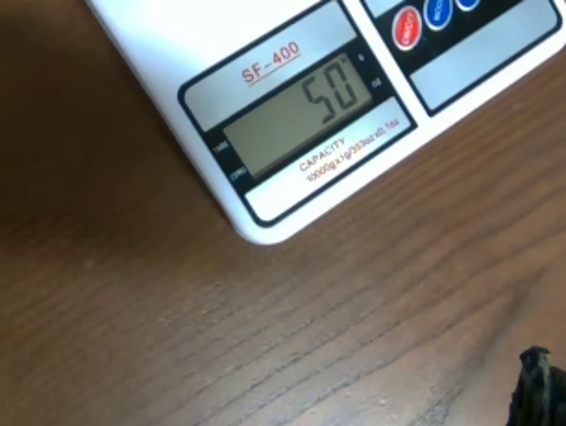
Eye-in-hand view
Prompt: How far off is the scale located at (x=322, y=36) from whoever took this picture (centimeters)? Roughly is fine. Use a full sentence.
Response: The depth of the scale located at (x=322, y=36) is 21 centimeters.

Prompt: How long is the display located at (x=309, y=108) at its longest point (centimeters)? Roughly is fine. Use a full sentence.
Response: The physical length of the display located at (x=309, y=108) comes to roughly 5 centimeters.

Prompt: How far back from the lens is the display located at (x=309, y=108) (centimeters)? Roughly is fine. Use a full sentence.
Response: The distance from the camera to the display located at (x=309, y=108) is 21 centimeters.

